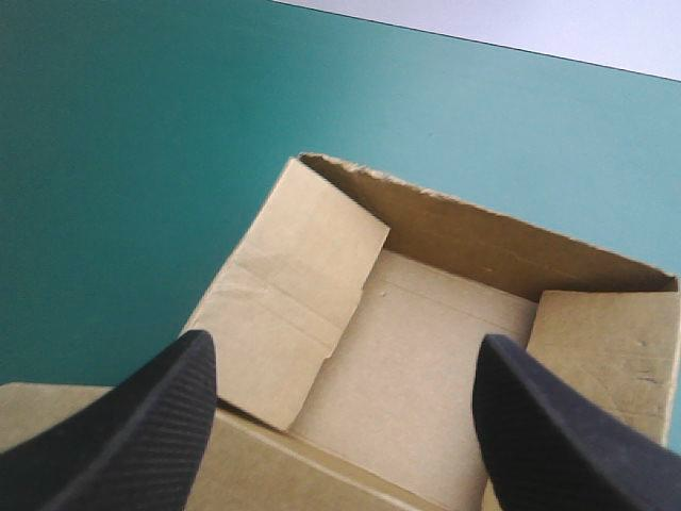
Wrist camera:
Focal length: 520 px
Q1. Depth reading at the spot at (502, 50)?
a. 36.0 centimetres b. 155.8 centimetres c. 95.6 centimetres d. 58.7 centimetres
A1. d. 58.7 centimetres

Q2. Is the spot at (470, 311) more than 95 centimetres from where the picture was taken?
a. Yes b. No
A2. b. No

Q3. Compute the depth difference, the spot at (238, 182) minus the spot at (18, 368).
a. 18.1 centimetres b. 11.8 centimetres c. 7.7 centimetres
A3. c. 7.7 centimetres

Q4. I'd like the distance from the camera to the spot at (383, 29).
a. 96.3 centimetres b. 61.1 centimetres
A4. b. 61.1 centimetres

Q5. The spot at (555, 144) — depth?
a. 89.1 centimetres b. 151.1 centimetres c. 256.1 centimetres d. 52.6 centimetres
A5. d. 52.6 centimetres

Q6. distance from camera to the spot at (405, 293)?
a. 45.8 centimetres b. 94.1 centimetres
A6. a. 45.8 centimetres

